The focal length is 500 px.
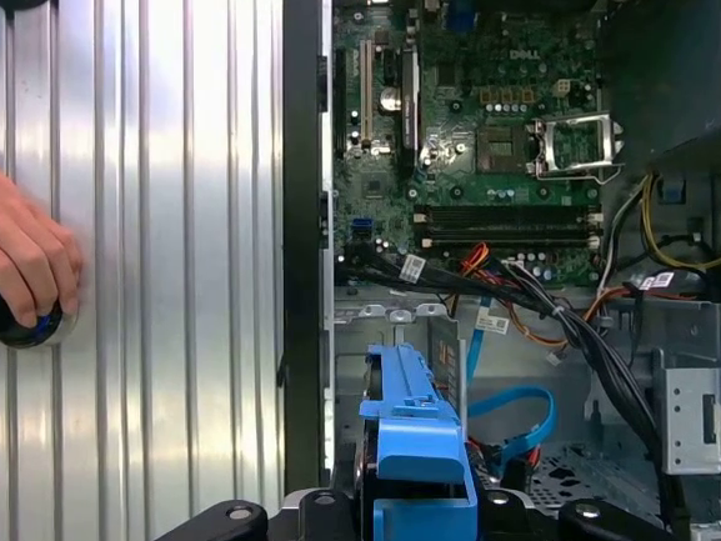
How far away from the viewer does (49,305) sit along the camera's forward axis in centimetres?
40.1

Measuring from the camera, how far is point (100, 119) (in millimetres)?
447

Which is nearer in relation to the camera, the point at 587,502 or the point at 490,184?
the point at 587,502

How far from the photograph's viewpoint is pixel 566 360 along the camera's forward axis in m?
0.44

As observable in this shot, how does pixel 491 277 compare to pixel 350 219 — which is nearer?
pixel 491 277

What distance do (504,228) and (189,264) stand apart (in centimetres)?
27.8

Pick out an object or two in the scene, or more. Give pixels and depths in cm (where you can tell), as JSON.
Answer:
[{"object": "round black knob", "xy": [23, 325], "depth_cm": 38.5}, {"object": "loose light-blue flat cable", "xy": [550, 417]}]

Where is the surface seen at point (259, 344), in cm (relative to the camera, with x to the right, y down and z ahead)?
(-9.1, 6.6, 44.7)

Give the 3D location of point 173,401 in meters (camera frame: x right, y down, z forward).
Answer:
(-0.166, 0.117, 0.441)

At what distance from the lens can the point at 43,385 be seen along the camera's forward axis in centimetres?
44.1

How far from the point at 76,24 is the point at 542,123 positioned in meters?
0.42

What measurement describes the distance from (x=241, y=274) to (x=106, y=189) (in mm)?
142

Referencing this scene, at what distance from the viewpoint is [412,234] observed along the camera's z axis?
425 mm

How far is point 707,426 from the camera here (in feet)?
0.91

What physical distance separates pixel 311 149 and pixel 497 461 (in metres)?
0.19

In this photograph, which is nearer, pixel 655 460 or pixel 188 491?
pixel 655 460

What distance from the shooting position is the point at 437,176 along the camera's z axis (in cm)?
42.7

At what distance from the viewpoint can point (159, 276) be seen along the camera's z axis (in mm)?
443
